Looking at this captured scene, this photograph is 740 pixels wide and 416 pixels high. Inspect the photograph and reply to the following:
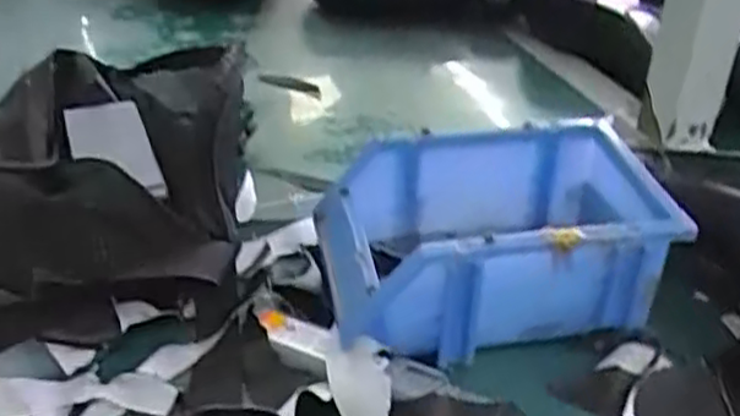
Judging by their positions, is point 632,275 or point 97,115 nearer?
point 632,275

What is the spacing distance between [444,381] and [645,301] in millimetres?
117

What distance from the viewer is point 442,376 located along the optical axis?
416mm

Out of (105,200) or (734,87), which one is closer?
(105,200)

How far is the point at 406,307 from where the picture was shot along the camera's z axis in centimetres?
40.4

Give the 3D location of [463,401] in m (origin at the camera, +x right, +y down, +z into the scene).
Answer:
(0.045, 0.094, 0.396)

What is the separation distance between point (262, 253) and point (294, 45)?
16.49 inches

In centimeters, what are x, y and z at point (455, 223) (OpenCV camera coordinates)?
(5.5, 1.0, 52.6)

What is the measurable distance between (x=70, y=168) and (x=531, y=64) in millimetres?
504

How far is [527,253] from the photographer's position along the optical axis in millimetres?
403

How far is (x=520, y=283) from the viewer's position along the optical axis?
41.3 centimetres

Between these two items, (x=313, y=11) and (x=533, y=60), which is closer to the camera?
(x=533, y=60)

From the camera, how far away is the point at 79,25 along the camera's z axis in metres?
0.954

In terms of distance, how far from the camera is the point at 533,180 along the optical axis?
51.7 cm

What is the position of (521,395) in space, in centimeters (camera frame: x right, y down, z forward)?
(7.6, 9.4, 41.1)

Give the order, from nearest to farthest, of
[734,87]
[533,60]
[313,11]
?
[734,87], [533,60], [313,11]

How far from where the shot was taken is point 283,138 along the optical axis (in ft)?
2.206

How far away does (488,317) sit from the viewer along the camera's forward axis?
16.55 inches

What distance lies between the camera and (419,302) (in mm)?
404

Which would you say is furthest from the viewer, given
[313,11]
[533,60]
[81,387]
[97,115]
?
[313,11]

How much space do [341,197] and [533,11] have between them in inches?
19.21

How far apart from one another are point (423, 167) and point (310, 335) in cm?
12.9

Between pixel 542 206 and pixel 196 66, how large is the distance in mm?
315
